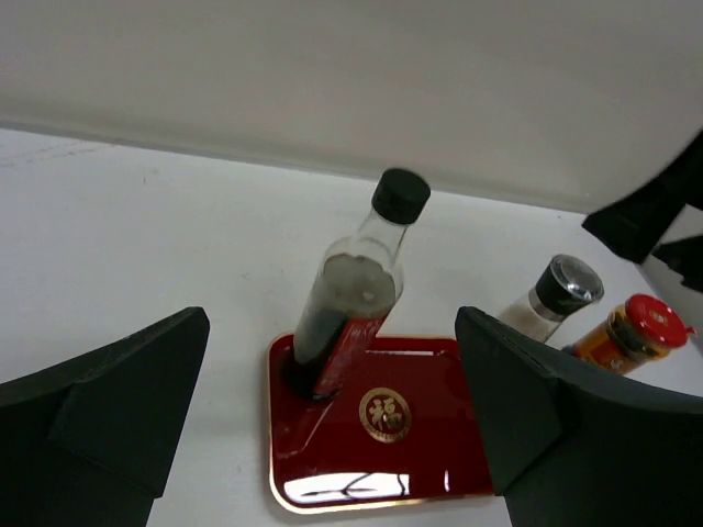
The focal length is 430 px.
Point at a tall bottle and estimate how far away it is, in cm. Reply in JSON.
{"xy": [357, 288], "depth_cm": 30.0}
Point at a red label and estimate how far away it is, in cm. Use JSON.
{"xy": [359, 332], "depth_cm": 31.9}
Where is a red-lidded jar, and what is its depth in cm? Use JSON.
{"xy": [640, 332], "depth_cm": 43.4}
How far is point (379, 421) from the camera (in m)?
0.422
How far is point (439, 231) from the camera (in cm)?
64.9
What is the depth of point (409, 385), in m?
0.457
